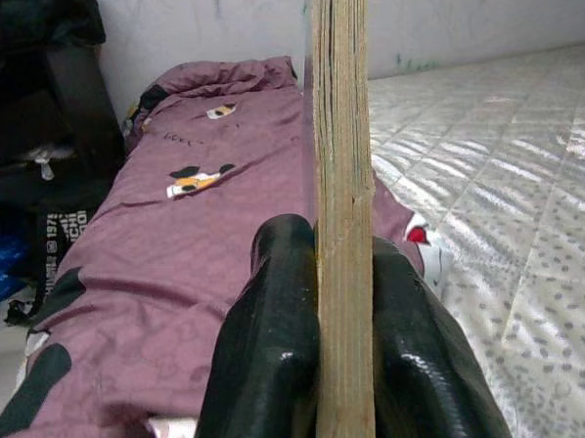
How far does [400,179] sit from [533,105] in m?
0.47

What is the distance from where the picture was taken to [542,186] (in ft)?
1.66

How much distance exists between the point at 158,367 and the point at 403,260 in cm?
26.3

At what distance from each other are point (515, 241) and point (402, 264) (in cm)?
39.3

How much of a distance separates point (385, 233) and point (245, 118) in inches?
25.87

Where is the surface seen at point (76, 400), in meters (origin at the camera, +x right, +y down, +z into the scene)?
(-0.141, 0.119, 0.263)

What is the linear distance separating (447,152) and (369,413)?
2.176 ft

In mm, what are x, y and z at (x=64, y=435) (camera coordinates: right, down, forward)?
(-134, 127, 236)

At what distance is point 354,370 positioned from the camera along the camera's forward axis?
61 mm

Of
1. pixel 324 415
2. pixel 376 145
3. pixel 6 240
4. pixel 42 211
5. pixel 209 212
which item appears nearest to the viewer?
pixel 324 415

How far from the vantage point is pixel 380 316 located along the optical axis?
0.204ft

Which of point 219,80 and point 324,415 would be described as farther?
point 219,80

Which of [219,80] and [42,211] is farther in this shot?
[219,80]

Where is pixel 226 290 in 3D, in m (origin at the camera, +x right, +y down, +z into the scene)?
(-0.060, 0.066, 0.367)

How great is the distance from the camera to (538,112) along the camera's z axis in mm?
776

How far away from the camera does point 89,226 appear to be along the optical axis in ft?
1.94

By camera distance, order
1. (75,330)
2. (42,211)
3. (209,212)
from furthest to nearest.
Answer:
(42,211)
(209,212)
(75,330)

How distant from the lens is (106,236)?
1.735 ft

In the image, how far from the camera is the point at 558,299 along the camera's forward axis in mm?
322

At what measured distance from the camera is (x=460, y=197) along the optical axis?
0.51 meters

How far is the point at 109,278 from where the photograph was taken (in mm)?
402
